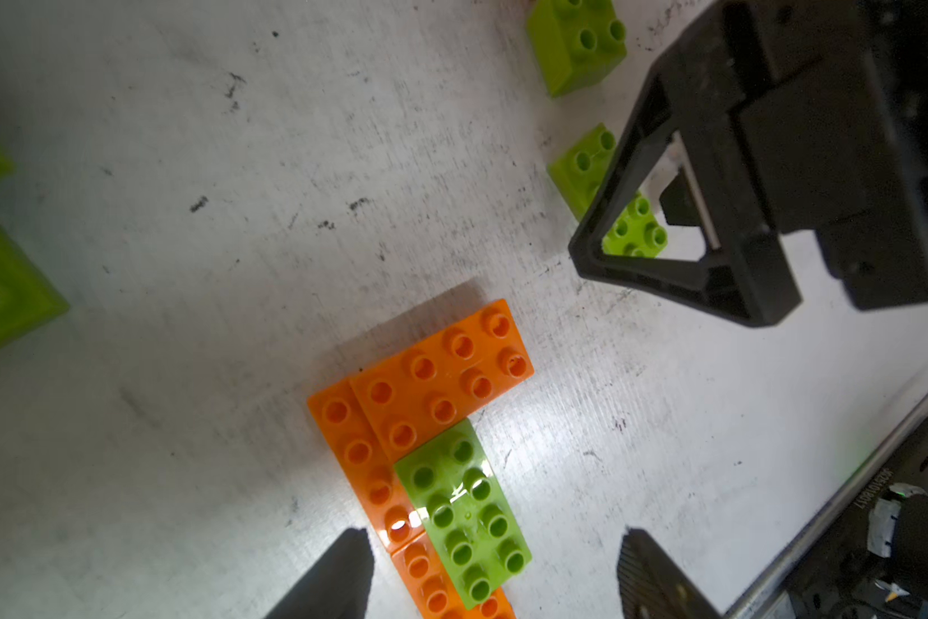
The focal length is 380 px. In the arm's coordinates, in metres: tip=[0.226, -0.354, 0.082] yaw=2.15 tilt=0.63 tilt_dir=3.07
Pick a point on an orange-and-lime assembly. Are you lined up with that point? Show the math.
Orange-and-lime assembly: at (437, 385)
Where the gripper would land if lowered vertically: (444, 484)
Offset right in the picture: about -0.003 m
Offset up in the picture: about 0.034 m
Picture right, in the arm's axes = (cos(yaw), sin(yaw)) = (cos(2.15), sin(2.15)) = (-0.547, 0.837)
Picture up, in the arm's axes = (-sin(yaw), cos(yaw)) = (-0.837, -0.547)
Move = offset right * picture right + offset up * picture up = -0.003 * (-0.547, 0.837) + 0.034 * (-0.837, -0.547) = (-0.027, -0.021) m
Target = tip + move = (0.226, -0.354) + (-0.027, -0.021) = (0.199, -0.375) m
Distance to move = sqrt((-0.027)^2 + (-0.021)^2) = 0.034 m
Lined up (within 0.02 m)? 0.034 >= 0.02, so no
